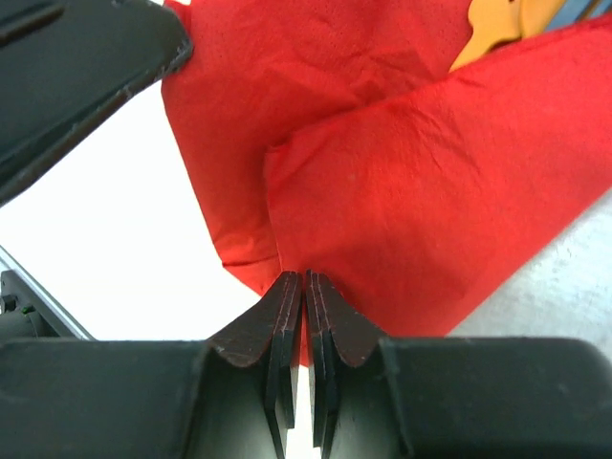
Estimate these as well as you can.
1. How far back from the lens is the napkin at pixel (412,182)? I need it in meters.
0.123 meters
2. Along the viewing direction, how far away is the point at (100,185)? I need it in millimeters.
294 millimeters
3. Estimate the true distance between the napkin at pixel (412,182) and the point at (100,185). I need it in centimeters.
26.1 centimeters
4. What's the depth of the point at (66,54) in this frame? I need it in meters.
0.086 meters
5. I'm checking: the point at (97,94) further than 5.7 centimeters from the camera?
yes
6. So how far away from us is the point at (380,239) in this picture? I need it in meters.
0.127 meters
